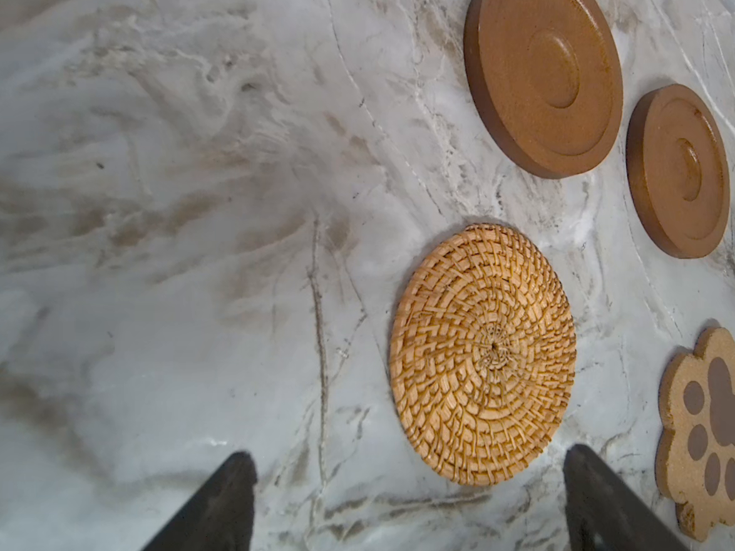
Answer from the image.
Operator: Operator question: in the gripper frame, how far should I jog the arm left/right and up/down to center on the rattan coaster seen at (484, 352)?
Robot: right by 3.4 cm / down by 4.2 cm
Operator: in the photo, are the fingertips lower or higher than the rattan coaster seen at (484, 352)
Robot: lower
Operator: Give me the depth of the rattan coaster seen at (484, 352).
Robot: 18.7 cm
